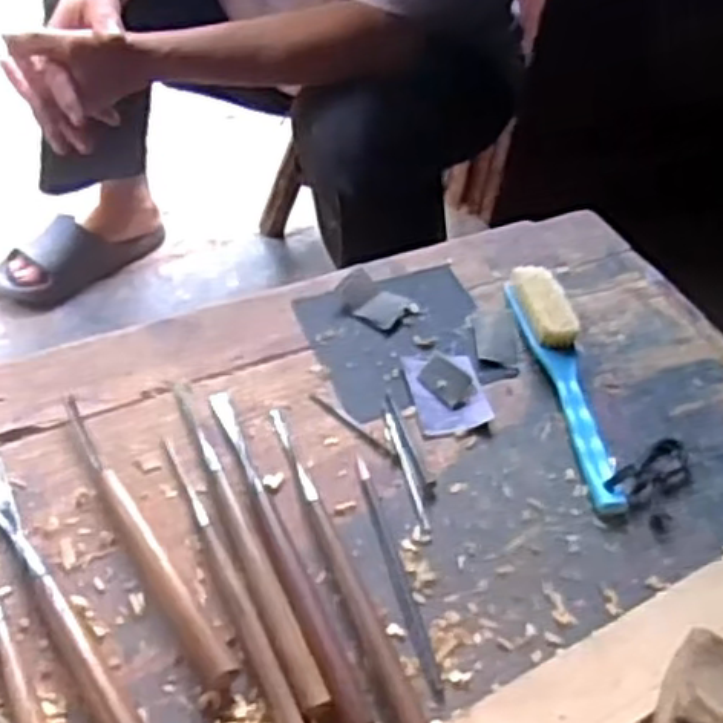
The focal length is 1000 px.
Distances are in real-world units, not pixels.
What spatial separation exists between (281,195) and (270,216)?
0.126ft

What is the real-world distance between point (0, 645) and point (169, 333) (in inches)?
10.03

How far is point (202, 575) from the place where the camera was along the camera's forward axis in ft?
2.023

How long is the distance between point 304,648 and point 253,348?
242 millimetres

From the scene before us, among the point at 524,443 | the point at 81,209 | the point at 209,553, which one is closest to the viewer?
the point at 209,553

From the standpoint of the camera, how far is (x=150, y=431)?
0.685 meters

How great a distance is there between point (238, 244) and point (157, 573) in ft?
3.414

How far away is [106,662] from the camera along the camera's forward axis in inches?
22.80

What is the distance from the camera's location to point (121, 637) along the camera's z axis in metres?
0.592

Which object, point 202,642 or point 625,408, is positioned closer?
point 202,642

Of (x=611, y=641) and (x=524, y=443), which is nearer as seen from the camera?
(x=611, y=641)

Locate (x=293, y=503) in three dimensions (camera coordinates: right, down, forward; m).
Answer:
(-0.044, 0.092, 0.663)

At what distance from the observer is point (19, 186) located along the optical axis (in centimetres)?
158.4

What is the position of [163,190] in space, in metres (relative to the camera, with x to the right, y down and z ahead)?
(-0.332, -0.287, 1.677)

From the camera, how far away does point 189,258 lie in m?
1.571

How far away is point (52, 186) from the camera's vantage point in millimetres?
1437

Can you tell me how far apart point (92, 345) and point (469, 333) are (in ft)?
0.929

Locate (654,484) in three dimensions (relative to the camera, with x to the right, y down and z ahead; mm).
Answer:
(206, 86, 698)

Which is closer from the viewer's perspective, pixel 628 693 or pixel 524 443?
pixel 628 693

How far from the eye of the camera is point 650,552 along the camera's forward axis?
26.43 inches

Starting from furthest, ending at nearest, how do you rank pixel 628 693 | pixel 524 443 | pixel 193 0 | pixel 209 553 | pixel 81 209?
pixel 81 209
pixel 193 0
pixel 524 443
pixel 209 553
pixel 628 693

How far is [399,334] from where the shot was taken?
2.557ft

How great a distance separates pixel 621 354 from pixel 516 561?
0.233m
